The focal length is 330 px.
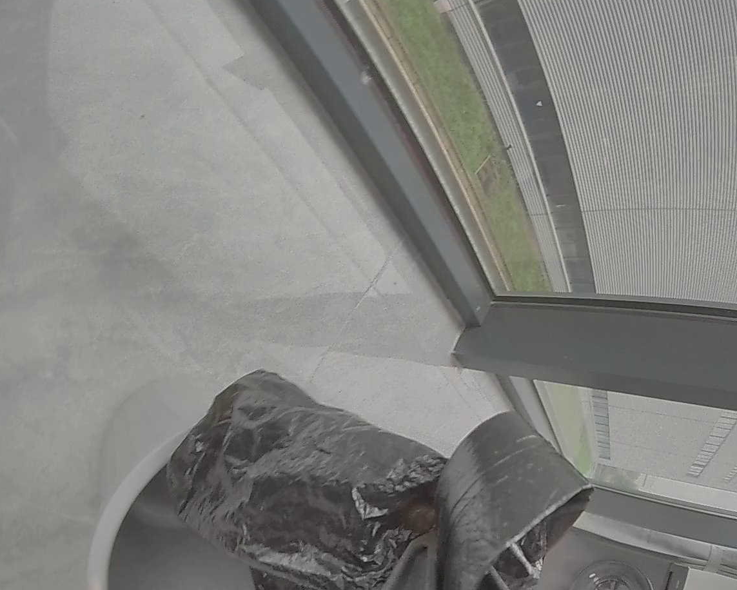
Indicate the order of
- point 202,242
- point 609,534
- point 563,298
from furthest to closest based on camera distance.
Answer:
1. point 609,534
2. point 563,298
3. point 202,242

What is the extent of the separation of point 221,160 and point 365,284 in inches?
10.78

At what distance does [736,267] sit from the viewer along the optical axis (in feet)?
1.120

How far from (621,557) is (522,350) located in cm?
173.3

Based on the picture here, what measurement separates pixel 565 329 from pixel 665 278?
0.702 ft

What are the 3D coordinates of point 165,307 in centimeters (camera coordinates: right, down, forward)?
(-22.5, 0.6, 35.4)

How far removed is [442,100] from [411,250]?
26.4 cm

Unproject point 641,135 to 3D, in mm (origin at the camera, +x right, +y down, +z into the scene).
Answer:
(347, -238, 346)

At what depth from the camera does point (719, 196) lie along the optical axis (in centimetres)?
31.2

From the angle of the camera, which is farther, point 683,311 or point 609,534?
point 609,534

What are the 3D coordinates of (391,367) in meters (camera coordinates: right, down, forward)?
(0.039, 0.127, 0.585)

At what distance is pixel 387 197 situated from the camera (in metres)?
0.568

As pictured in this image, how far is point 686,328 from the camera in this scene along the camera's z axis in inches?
16.42

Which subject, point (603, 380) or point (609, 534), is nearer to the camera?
point (603, 380)

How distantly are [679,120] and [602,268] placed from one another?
0.980ft

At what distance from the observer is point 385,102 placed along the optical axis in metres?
0.510

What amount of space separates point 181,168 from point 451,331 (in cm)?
56.6

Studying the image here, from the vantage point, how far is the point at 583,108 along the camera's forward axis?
0.375 metres

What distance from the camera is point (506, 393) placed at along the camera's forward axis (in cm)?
88.3

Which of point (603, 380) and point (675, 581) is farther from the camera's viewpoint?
point (675, 581)

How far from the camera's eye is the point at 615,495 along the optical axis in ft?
4.019

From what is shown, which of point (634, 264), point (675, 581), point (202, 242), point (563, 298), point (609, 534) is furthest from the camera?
point (609, 534)

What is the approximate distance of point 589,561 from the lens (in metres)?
1.198
